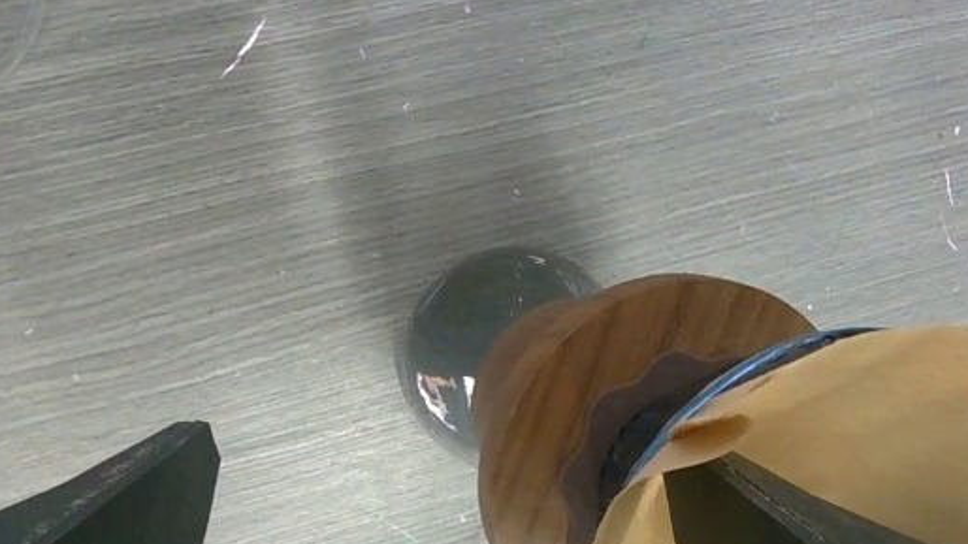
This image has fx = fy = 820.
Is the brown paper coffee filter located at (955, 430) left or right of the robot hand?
right
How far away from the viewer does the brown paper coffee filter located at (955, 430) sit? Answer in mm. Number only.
143
